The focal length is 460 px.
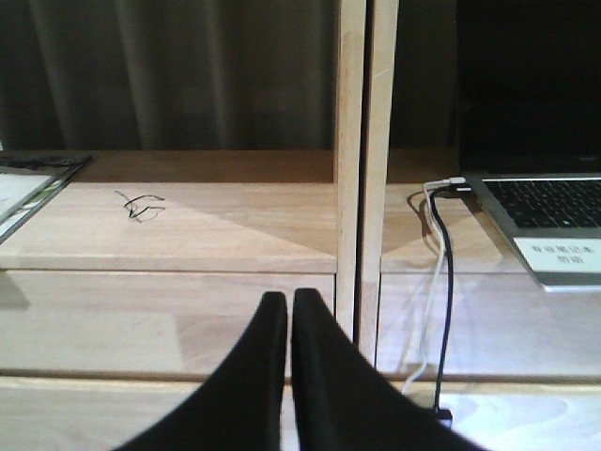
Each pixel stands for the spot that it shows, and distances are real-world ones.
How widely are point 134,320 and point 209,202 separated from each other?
0.514ft

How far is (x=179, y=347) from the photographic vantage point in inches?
19.83

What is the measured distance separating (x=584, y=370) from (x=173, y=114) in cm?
67.3

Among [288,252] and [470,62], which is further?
[470,62]

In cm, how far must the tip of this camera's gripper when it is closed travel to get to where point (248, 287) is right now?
34.8

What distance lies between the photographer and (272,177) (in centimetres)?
62.4

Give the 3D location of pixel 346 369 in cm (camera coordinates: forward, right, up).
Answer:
(8.0, 1.0, -2.8)

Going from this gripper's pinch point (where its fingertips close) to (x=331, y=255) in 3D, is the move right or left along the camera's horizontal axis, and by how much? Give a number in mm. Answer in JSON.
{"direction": "right", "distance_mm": 39}

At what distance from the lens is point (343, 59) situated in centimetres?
36.4

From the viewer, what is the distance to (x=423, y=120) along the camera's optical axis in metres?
0.757

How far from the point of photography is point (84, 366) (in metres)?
0.525

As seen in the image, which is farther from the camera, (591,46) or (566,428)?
(591,46)

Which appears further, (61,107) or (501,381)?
(61,107)

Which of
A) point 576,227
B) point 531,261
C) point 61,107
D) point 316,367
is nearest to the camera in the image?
point 316,367

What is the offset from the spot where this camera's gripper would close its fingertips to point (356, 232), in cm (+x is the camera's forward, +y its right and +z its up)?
(31.1, 6.2, 0.6)

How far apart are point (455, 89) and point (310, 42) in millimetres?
246

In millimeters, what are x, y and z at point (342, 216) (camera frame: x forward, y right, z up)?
(424, 48, -9)

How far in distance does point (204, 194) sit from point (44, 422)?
13.43 inches

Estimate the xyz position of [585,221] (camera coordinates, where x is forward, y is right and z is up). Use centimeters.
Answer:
(46.4, 29.3, -1.5)

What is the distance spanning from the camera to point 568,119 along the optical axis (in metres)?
0.577

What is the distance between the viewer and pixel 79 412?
0.561 m

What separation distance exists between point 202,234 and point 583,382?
43.8 centimetres

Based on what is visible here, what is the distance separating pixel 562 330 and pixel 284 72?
1.725ft

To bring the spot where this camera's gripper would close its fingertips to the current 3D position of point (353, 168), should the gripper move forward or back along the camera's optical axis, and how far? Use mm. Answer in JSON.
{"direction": "forward", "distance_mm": 283}

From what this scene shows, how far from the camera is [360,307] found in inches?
18.75

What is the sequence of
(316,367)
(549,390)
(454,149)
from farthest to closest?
(454,149)
(549,390)
(316,367)

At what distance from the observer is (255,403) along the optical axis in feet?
0.229
